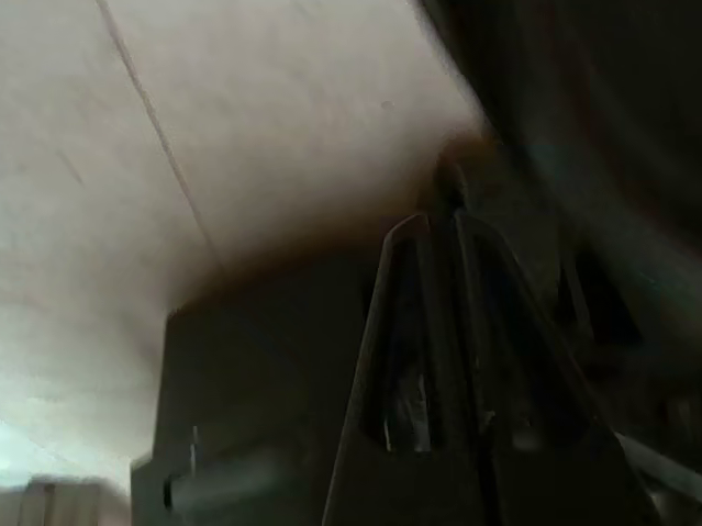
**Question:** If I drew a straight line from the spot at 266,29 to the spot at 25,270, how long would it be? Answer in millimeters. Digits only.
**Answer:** 306

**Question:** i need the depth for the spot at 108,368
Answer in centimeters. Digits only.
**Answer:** 72.0

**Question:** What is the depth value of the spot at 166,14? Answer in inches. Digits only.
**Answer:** 15.3

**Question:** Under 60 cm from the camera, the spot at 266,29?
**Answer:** Yes

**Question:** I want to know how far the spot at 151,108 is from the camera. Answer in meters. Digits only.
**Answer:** 0.447

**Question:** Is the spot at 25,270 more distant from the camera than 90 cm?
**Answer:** No

